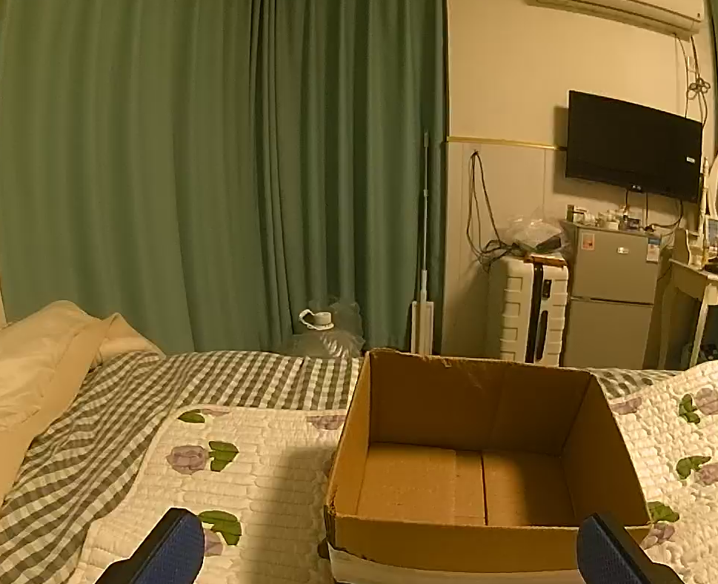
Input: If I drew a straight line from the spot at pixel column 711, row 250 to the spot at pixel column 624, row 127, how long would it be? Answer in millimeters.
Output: 705 millimeters.
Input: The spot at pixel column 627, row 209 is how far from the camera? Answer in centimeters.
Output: 193.8 centimeters.
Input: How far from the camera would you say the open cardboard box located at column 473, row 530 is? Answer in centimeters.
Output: 23.2 centimeters.
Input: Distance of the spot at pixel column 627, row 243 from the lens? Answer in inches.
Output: 65.2 inches.
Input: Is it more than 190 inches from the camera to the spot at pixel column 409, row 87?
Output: No.
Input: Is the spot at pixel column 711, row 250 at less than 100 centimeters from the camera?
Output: No.
